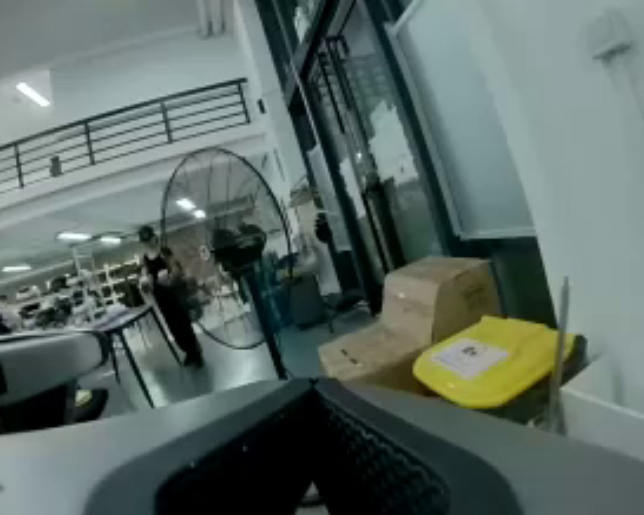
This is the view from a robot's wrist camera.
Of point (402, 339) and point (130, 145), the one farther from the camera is point (130, 145).
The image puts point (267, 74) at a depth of 411 centimeters.
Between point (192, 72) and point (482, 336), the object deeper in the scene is point (192, 72).
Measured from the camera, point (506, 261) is 183 centimeters away.
